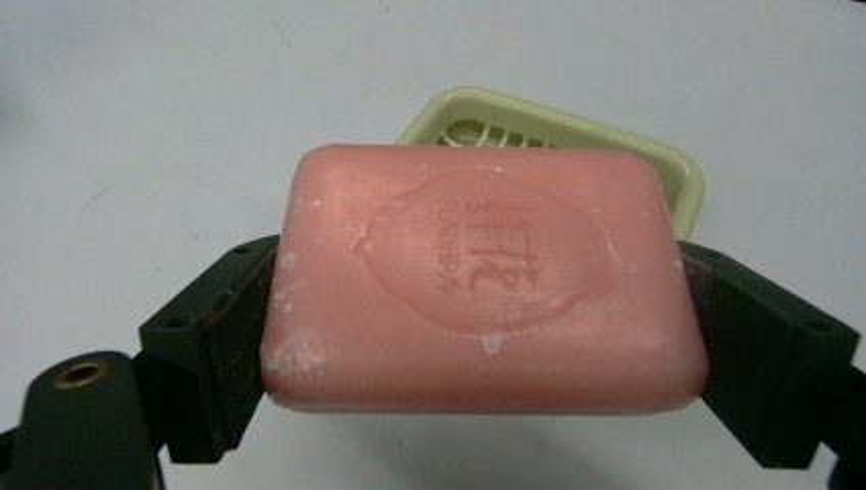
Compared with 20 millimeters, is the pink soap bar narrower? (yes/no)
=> No.
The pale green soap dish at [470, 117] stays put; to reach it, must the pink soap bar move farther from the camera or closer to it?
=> Farther.
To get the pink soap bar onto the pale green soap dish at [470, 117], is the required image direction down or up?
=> Up.
